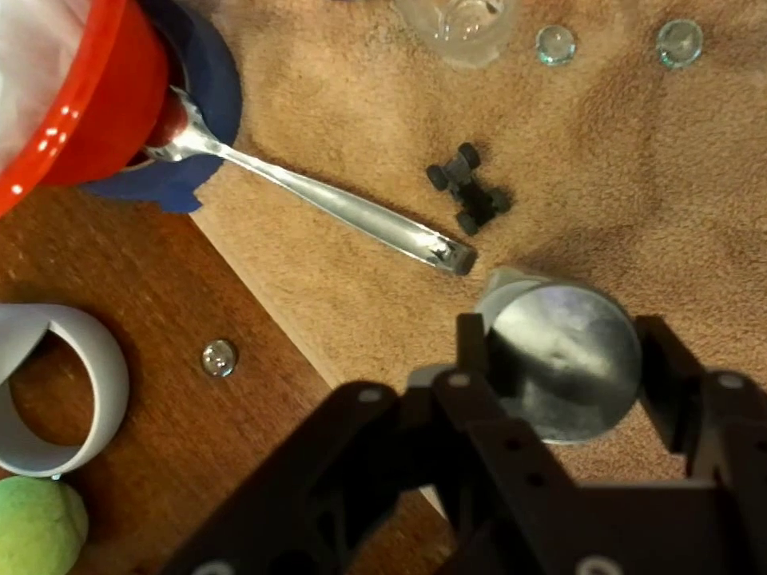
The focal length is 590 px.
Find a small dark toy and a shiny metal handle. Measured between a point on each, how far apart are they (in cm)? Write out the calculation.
Small dark toy: pixel (450, 176), depth ≈ 28.7 cm
Shiny metal handle: pixel (403, 234), depth ≈ 29.5 cm
Difference in the image plane ≈ 3.6 cm
Depth difference = 29.5 - 28.7 = 0.8 cm
Straight-line distance = sqrt(difference in the image plane^2 + depth difference^2) = sqrt(3.6^2 + 0.8^2) = 3.7 cm
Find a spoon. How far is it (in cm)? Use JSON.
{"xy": [180, 140], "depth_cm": 29.4}
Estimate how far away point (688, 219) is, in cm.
27.6
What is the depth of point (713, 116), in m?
0.272
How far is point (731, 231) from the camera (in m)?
0.272
